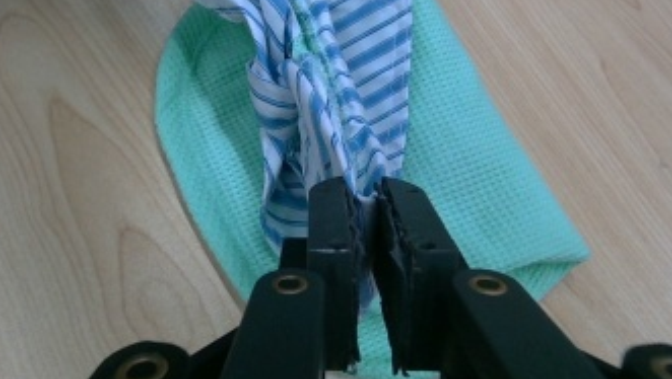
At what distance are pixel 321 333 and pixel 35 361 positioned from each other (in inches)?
4.43

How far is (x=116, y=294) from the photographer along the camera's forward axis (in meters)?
0.137

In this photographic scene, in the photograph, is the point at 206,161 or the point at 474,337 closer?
the point at 474,337

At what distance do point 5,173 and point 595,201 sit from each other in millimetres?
224

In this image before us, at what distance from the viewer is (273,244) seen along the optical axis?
145mm

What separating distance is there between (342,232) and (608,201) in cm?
15.9

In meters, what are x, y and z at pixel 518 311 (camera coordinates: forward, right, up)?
(0.065, 0.027, -0.018)

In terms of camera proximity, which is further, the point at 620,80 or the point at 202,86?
the point at 620,80

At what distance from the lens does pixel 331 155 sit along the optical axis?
0.313 feet

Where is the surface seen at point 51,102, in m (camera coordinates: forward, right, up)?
(0.154, -0.102, 0.031)

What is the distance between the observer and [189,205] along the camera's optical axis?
0.148m

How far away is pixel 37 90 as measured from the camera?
0.509ft

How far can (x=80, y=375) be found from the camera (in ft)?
0.416

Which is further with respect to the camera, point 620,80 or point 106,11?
point 620,80

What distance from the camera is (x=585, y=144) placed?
0.647 feet

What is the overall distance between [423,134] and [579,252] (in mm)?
69

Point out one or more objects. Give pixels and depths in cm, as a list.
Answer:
- green towel (474, 175): 15.7 cm
- striped cloth (323, 65): 10.9 cm

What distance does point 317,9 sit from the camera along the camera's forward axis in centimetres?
11.5
